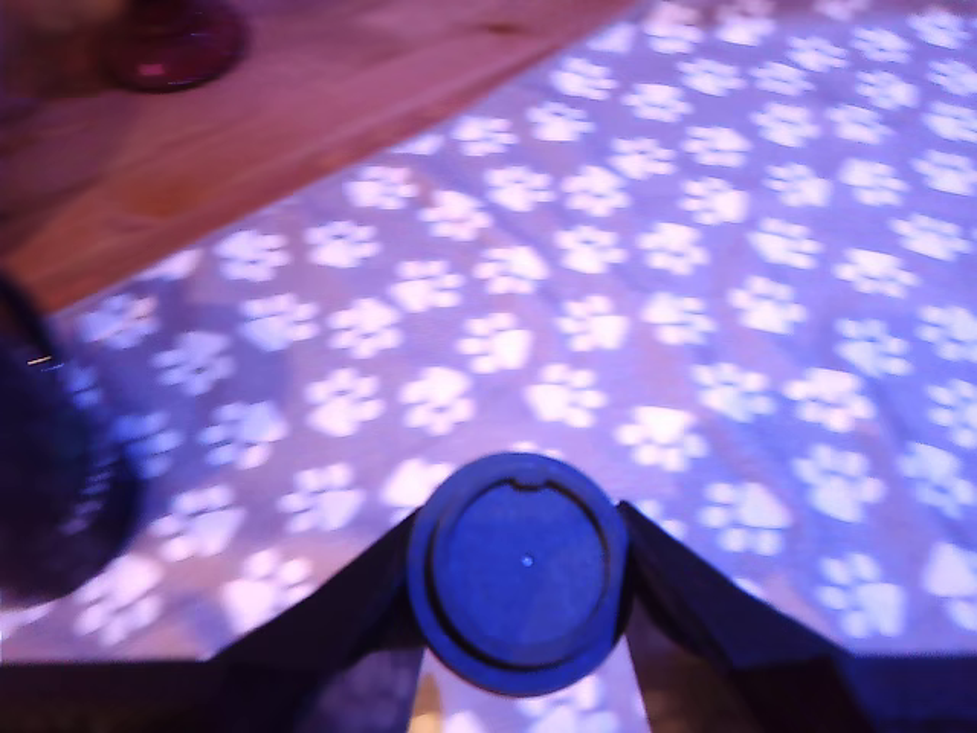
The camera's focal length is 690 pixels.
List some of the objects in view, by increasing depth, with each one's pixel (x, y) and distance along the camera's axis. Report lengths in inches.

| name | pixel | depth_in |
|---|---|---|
| black object | [69, 497] | 9.3 |
| paw print cloth | [715, 261] | 13.5 |
| red glass object | [156, 45] | 16.0 |

